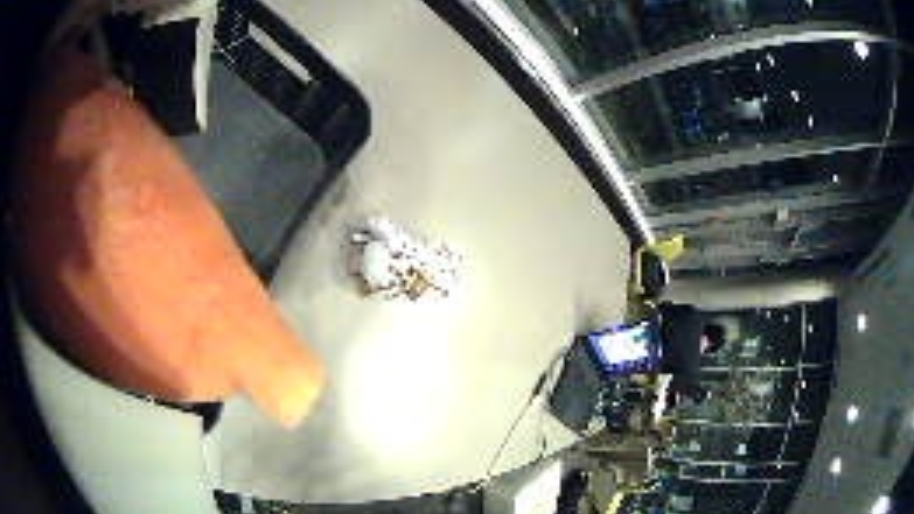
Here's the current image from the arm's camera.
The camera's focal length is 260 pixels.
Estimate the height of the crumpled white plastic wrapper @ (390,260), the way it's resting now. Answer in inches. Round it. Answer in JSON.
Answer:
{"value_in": 4}
